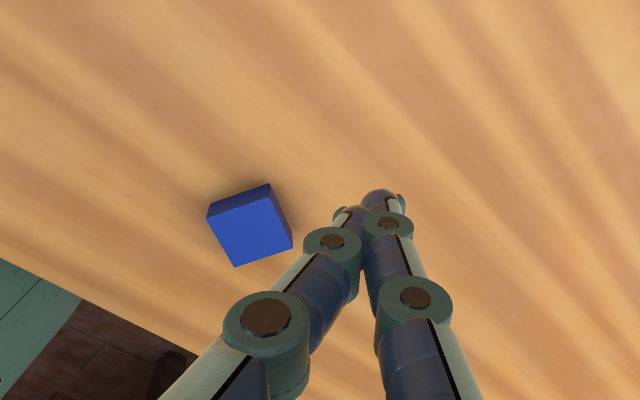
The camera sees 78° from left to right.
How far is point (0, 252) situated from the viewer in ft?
0.89

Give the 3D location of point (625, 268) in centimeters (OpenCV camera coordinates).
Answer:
(26.3, 5.9, 33.8)

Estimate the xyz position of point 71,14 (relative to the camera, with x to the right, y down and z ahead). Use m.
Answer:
(-0.130, -0.097, 0.205)

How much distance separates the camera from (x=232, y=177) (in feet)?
0.85

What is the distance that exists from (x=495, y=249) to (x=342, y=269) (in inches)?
11.00

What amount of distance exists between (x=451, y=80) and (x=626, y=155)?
0.15 m

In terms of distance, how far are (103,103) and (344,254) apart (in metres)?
0.21

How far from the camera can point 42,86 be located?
220mm

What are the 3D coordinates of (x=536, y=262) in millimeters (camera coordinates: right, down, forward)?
(179, 52, 324)

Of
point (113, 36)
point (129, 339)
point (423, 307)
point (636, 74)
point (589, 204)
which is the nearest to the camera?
point (423, 307)

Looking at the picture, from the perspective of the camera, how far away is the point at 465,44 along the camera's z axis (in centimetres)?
23.2

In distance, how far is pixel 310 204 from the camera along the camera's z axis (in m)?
0.28

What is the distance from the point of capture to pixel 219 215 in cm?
25.0

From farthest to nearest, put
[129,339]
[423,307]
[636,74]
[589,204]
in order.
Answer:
[129,339]
[589,204]
[636,74]
[423,307]

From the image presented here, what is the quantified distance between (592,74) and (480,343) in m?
0.25

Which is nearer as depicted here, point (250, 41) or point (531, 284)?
point (250, 41)

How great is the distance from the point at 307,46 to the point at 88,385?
117.0 centimetres

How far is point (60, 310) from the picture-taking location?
0.42 meters

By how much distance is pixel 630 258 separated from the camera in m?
0.33

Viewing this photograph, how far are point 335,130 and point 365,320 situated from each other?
0.17m

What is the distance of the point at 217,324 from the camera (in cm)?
32.3

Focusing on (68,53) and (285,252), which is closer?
(68,53)

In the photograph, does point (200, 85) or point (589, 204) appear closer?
point (200, 85)
